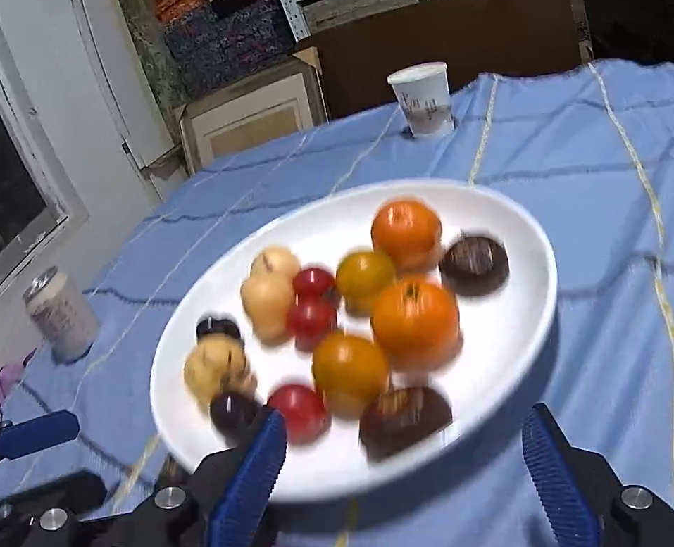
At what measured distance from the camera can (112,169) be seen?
144.3 cm

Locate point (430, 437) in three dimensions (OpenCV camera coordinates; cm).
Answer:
(3.6, 6.5, 16.1)

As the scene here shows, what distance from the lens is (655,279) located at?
0.656 feet

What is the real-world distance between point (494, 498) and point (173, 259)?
1.473 ft

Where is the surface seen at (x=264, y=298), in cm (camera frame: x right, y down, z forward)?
(-4.6, 1.5, 27.0)

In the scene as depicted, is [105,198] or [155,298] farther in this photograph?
[105,198]

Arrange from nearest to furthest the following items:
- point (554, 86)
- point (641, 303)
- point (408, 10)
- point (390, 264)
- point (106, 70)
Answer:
1. point (641, 303)
2. point (390, 264)
3. point (554, 86)
4. point (408, 10)
5. point (106, 70)

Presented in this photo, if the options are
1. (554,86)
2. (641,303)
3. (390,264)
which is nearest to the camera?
(641,303)

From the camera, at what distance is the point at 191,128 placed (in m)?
1.613

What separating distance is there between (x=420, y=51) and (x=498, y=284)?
1.216 meters

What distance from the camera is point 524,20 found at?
1.040 meters

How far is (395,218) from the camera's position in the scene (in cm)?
27.5

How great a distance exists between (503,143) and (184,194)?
51.7cm

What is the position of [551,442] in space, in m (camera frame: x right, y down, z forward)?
(0.050, 0.040, 0.088)

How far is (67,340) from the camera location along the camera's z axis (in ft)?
1.307

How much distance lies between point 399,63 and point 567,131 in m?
1.007

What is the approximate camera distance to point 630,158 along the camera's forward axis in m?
0.320

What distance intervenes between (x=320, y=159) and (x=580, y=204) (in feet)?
1.238

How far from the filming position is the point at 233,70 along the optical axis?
1.570m

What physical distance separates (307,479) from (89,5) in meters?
1.810

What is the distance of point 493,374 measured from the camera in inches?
7.49

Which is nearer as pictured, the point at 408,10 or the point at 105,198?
the point at 408,10

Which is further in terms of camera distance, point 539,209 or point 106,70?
point 106,70
